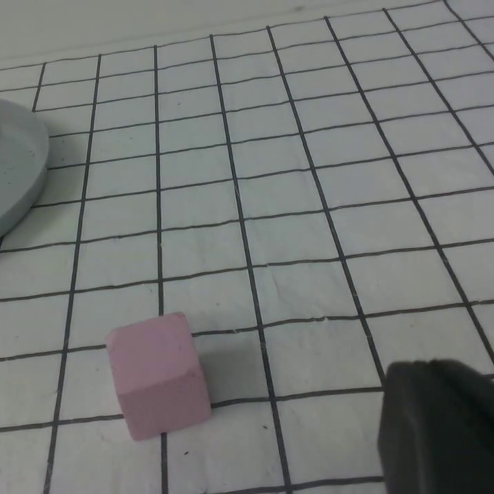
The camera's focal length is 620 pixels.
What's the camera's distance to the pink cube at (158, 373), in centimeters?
Its depth is about 24.2 centimeters.
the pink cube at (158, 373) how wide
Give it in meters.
Somewhere near 0.035 meters.
